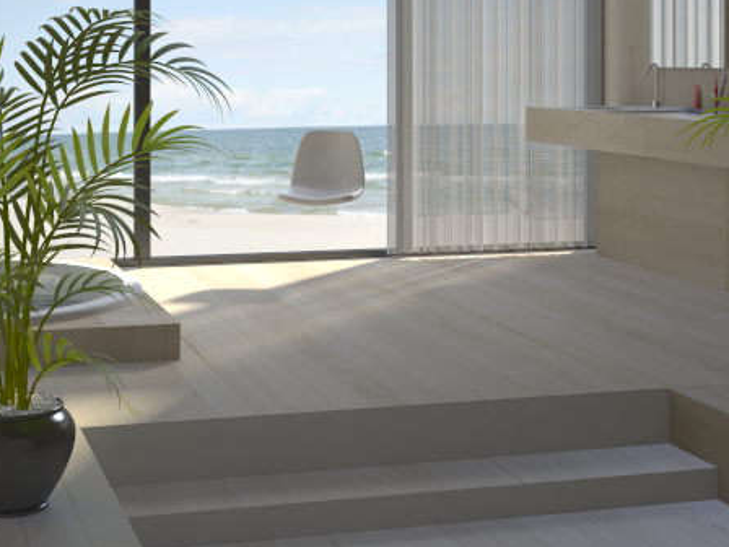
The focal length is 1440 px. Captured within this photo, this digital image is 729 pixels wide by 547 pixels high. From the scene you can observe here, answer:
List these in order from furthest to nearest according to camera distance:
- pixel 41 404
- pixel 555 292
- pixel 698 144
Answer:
pixel 555 292 → pixel 698 144 → pixel 41 404

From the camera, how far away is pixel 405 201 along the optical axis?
24.3 ft

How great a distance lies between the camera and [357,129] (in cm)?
1760

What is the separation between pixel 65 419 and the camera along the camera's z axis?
11.0 ft

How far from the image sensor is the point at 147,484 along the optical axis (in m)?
4.16

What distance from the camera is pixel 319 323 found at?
5682mm

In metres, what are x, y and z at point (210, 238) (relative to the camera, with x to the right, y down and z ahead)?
(-1.87, -0.42, 17.57)

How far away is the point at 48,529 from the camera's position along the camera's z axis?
3235 millimetres

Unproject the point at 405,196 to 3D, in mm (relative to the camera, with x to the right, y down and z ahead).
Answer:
(211, -394, 7392)

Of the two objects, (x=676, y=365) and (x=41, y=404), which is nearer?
(x=41, y=404)

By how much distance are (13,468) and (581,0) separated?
16.6ft

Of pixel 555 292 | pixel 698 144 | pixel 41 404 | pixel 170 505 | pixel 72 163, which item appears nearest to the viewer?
pixel 41 404

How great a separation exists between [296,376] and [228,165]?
1292 centimetres

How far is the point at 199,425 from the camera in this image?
4.19 meters

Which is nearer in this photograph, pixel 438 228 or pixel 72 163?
pixel 438 228

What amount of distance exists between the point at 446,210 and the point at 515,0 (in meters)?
1.15

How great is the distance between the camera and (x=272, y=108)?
1744 centimetres

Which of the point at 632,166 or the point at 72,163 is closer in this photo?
the point at 632,166

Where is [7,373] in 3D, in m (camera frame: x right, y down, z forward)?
(-0.82, 0.23, 3.35)

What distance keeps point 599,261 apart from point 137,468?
3.80 metres

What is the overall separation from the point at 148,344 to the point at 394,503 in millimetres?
1215

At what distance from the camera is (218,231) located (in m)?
17.6

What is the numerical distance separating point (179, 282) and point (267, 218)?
11.0 metres
